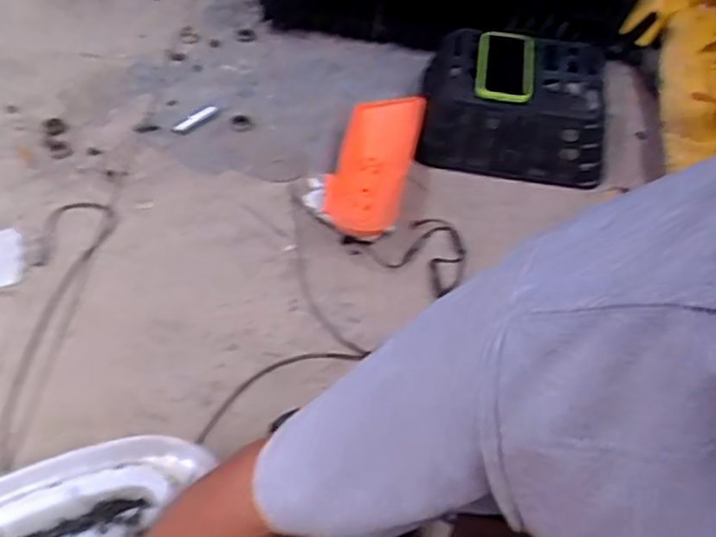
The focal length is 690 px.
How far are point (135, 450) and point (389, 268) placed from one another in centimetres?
41.4

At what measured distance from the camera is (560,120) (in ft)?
3.515

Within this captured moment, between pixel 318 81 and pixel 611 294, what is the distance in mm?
1089

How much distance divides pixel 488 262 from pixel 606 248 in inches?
29.11

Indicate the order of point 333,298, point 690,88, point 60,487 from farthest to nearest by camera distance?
point 690,88
point 333,298
point 60,487

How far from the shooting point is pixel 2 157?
1042 millimetres

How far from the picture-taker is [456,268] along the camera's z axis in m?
0.970

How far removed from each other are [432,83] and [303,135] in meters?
0.269

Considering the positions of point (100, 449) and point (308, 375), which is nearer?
point (100, 449)

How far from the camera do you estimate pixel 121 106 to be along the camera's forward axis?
1158 mm

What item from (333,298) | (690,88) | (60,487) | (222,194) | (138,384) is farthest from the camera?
(690,88)

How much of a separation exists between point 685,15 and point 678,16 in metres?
0.021

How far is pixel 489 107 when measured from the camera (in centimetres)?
106.6

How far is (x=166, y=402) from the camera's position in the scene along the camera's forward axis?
806 millimetres

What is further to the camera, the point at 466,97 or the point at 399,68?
the point at 399,68

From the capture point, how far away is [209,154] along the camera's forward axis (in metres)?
1.085

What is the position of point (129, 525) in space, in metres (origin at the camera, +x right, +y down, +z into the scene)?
(-0.232, 0.260, 0.695)

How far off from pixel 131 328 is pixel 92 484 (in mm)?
213

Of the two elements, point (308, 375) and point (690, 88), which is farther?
point (690, 88)

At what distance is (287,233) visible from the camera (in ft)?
3.260

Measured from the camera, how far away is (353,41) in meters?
1.350

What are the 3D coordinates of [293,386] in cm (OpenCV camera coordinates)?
(-7.9, 14.4, 83.2)

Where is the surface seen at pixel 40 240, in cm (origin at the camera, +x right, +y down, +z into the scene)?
(-43.8, -3.9, 94.3)
